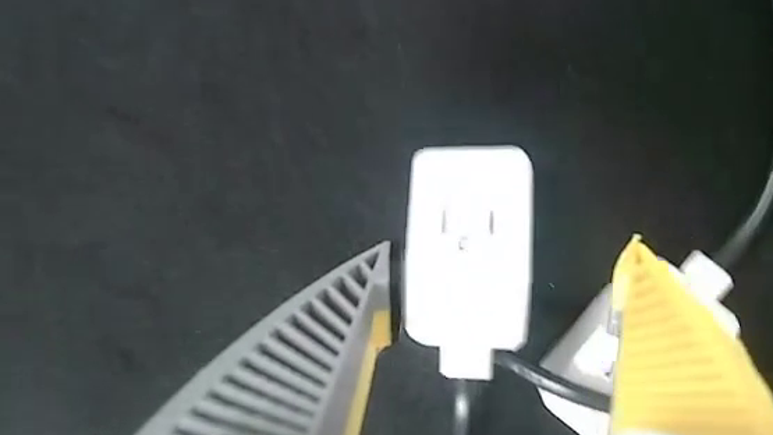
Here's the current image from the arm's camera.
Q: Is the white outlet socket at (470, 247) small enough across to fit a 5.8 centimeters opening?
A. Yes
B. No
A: A
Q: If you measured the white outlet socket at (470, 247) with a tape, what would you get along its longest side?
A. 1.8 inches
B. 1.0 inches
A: A
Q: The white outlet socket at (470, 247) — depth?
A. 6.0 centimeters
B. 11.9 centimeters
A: B
